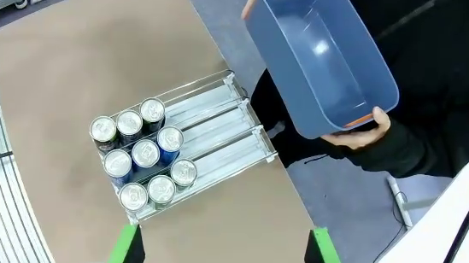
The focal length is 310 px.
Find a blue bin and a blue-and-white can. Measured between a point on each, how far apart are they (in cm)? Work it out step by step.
Blue bin: pixel (328, 69), depth: about 56.0 cm
Blue-and-white can: pixel (171, 136), depth: about 57.6 cm
Difference in the image plane: about 32.9 cm
Depth difference = 57.6 - 56.0 = 1.6 cm
Distance = sqrt(difference in the image plane^2 + depth difference^2) = sqrt(32.9^2 + 1.6^2) = 32.9 cm
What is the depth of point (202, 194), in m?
0.70
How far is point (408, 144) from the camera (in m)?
0.49
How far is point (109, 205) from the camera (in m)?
0.65
